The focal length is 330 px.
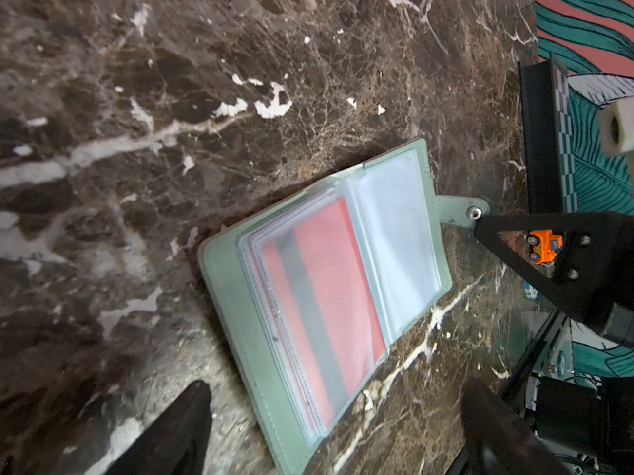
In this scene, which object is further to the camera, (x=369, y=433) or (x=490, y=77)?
(x=490, y=77)

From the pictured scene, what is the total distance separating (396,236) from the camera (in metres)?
0.195

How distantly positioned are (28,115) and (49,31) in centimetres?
2.4

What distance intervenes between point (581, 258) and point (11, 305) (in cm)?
26.6

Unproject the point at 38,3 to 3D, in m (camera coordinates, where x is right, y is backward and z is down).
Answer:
(-0.079, -0.092, -0.062)

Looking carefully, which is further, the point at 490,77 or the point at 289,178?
the point at 490,77

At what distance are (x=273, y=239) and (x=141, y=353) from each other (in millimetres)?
57

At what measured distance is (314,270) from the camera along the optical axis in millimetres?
150

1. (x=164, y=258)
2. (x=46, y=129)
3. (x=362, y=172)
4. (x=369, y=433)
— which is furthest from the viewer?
(x=369, y=433)

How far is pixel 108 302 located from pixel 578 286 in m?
0.244

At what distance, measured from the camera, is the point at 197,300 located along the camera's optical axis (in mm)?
126

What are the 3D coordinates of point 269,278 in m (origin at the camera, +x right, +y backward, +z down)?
(-0.019, -0.134, 0.015)

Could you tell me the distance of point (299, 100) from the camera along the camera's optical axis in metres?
0.157

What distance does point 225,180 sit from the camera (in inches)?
5.20

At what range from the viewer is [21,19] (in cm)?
9.0

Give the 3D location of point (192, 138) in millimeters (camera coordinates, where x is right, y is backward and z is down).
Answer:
(-46, -123, -35)

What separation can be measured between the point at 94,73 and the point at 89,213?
41 mm

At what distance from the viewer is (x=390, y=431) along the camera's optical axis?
0.211m

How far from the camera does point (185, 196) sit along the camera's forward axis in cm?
12.2

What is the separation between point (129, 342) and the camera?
0.366ft

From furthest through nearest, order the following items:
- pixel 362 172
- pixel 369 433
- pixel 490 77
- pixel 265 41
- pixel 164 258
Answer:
pixel 490 77, pixel 369 433, pixel 362 172, pixel 265 41, pixel 164 258

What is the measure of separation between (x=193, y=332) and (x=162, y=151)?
0.203 ft

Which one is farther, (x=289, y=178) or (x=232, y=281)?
(x=289, y=178)
